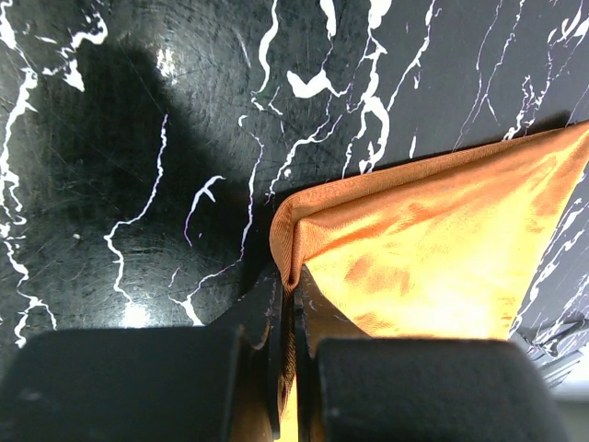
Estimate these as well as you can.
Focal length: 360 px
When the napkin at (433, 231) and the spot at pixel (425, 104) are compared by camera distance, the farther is the napkin at (433, 231).
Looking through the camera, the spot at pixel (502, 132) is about 18.3 centimeters away.
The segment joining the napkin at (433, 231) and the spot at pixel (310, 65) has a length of 11.7 centimeters.
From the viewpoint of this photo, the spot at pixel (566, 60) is 17.8 centimeters away.
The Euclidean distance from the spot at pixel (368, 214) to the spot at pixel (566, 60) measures 13.2 centimeters.
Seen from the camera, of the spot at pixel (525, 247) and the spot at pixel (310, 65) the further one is the spot at pixel (525, 247).
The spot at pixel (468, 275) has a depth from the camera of 23.6 centimeters.
